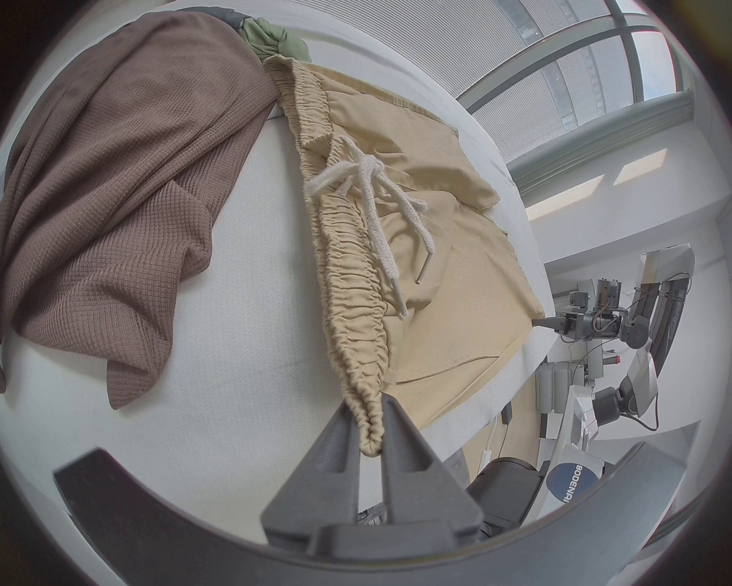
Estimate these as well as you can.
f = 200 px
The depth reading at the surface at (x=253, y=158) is 0.125 m.
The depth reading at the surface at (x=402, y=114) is 0.260 m.
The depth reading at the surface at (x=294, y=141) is 0.150 m.
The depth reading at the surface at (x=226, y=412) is 0.084 m.
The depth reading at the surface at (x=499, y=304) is 0.289 m.
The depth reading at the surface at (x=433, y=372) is 0.172 m.
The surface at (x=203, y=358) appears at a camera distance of 0.085 m.
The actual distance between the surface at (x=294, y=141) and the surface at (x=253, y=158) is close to 0.048 m.
